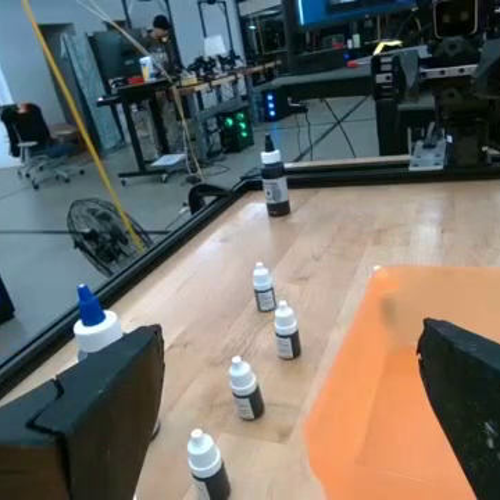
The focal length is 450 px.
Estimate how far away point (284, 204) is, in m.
0.67
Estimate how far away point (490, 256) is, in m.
0.46
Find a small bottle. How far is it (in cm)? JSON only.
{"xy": [204, 456], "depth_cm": 24.7}
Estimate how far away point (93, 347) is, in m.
0.28
